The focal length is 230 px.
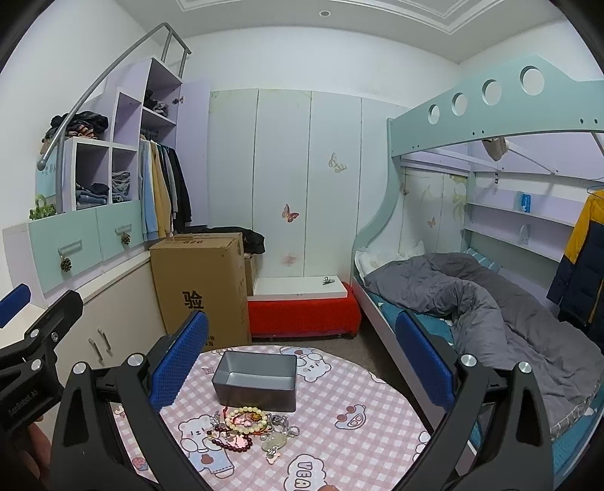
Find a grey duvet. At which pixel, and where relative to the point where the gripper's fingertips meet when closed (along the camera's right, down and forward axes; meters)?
[490, 302], offset (0.827, 0.209, 0.620)

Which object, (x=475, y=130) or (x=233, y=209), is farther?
(x=233, y=209)

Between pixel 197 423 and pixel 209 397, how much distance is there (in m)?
0.069

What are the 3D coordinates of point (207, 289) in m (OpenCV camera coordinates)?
(-0.449, 0.204, 1.036)

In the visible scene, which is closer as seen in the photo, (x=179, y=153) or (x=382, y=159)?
(x=179, y=153)

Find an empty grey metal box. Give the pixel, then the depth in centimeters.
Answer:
[255,379], 41.1 centimeters

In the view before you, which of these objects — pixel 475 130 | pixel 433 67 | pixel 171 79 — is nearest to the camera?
pixel 475 130

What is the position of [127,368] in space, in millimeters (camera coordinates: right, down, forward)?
(-61, 43, 55)

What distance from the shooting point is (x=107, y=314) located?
0.639 metres

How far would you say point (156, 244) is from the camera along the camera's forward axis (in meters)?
1.020

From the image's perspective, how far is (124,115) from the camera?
0.875m

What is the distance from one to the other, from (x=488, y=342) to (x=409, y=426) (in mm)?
569

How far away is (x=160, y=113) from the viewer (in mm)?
1149

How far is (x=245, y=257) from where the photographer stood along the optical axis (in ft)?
4.679

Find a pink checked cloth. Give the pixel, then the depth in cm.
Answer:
(358, 427), 29.7 cm

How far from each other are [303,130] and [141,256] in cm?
134.7

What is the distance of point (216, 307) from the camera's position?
1.069m

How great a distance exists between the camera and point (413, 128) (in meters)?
1.227

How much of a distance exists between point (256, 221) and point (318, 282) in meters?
0.640

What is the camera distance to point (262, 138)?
1543mm
